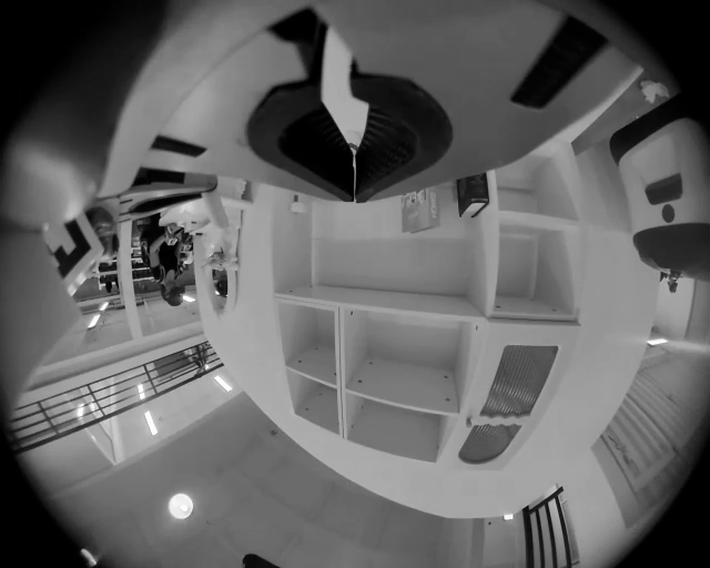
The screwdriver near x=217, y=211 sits 14.5 centimeters from the camera.
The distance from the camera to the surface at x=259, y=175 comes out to 6.8 centimeters.
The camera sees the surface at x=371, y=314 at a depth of 73.4 centimeters.
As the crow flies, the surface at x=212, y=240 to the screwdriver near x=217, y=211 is 145.1 centimeters.
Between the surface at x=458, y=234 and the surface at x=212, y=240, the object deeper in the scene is the surface at x=212, y=240.
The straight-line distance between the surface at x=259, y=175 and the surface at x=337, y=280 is 72.6 centimeters.
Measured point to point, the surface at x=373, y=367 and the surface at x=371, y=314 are 23.2 centimeters apart.
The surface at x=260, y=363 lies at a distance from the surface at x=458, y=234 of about 153.2 centimeters.
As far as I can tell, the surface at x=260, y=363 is 115.8 centimeters from the camera.
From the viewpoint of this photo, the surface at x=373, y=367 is 67.1 centimeters away.
